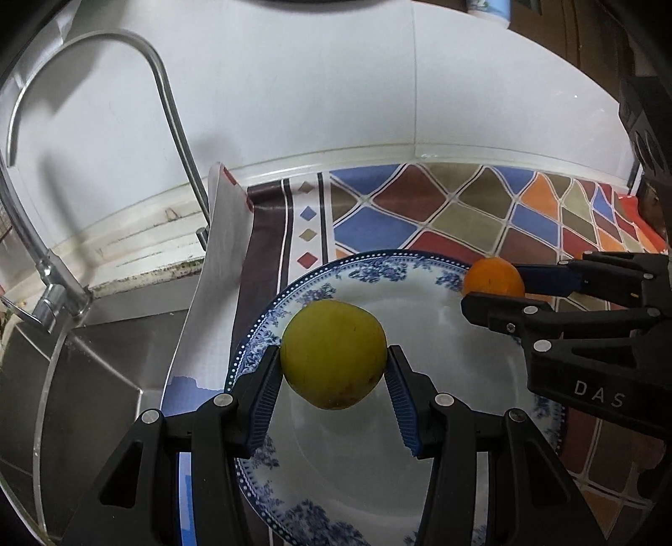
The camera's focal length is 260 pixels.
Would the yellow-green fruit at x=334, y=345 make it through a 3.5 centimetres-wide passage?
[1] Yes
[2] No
2
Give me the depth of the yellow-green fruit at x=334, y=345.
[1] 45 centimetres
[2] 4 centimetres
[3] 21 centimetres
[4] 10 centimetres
4
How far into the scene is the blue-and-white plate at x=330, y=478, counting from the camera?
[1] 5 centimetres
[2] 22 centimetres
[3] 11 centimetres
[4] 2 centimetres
3
